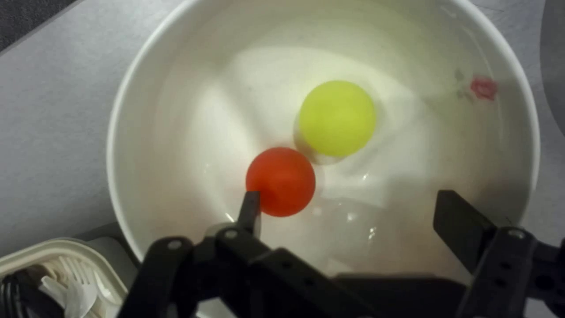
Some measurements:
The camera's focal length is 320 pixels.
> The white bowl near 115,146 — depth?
14.7 cm
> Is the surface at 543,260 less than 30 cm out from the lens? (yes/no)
yes
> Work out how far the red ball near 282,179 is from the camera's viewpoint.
16.2 cm
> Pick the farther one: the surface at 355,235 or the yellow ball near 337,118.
the surface at 355,235
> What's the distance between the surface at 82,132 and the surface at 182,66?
11.0 cm
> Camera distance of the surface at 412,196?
19.0 cm
